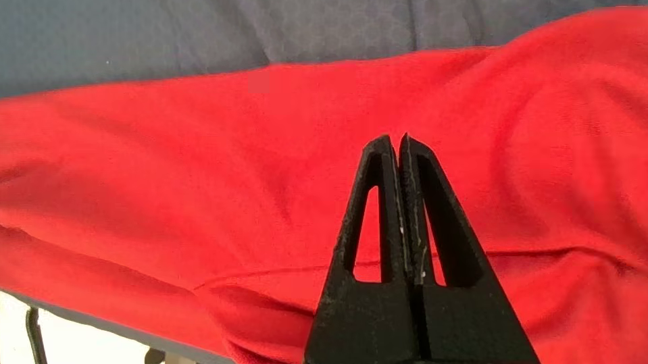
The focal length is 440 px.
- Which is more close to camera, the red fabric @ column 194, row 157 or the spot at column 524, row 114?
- The spot at column 524, row 114 is the nearer one.
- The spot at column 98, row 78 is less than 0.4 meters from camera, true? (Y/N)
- Y
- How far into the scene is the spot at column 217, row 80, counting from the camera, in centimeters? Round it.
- 22 centimeters.
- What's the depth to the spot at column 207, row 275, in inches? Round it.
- That's 9 inches.
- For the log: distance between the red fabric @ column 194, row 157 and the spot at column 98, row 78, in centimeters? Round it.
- roughly 8 centimeters
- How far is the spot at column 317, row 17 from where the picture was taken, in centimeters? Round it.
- Looks like 21 centimeters.
